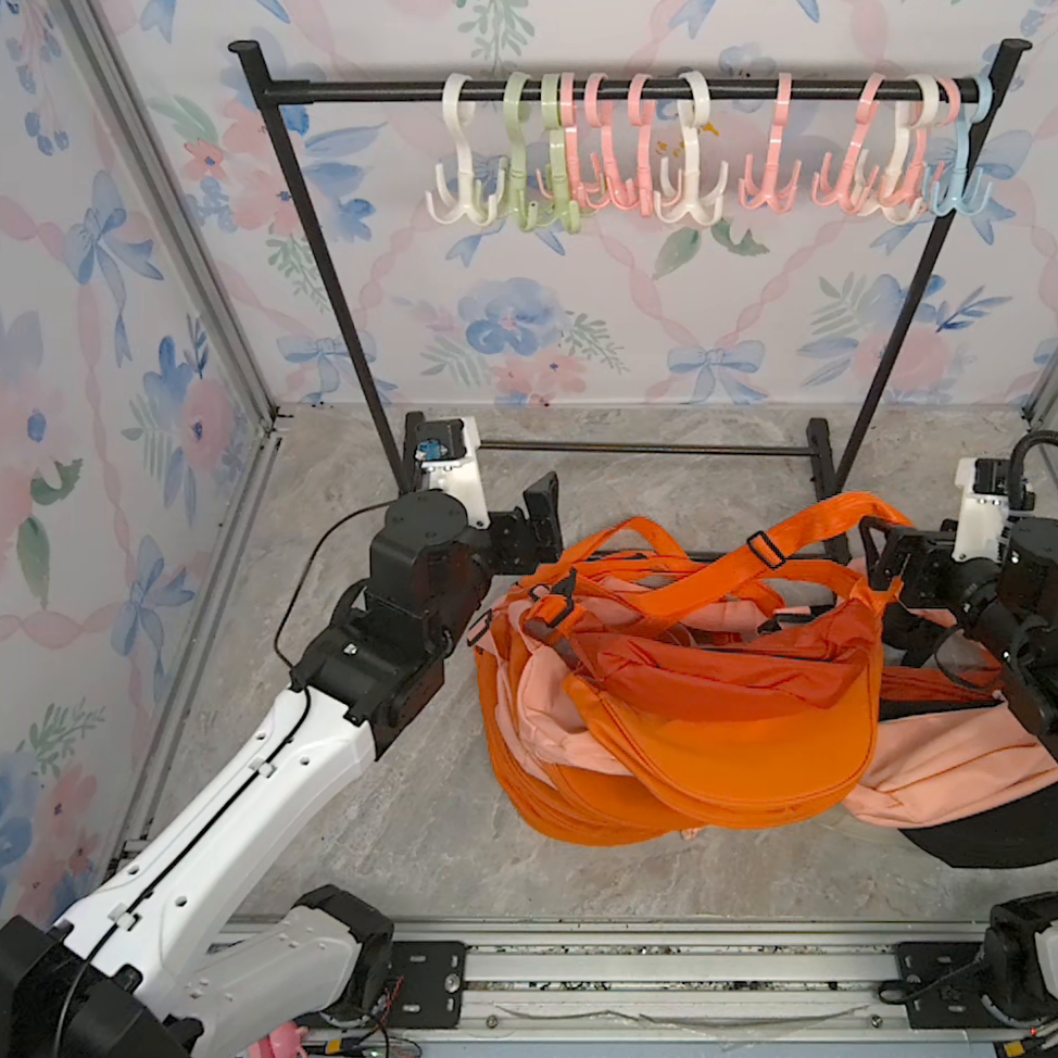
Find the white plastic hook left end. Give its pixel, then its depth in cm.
(475, 200), 73.5 cm
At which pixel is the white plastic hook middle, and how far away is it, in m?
(693, 96), 0.666 m
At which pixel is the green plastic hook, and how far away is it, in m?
(518, 91), 0.665 m
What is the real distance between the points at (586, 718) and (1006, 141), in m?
0.815
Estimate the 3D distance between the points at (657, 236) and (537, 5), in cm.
30.6
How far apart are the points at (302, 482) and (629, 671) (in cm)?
63.9
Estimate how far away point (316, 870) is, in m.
0.824
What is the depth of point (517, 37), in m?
0.871
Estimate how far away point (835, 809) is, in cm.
69.8
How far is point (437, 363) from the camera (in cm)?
120.8
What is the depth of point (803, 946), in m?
0.794
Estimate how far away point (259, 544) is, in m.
1.094
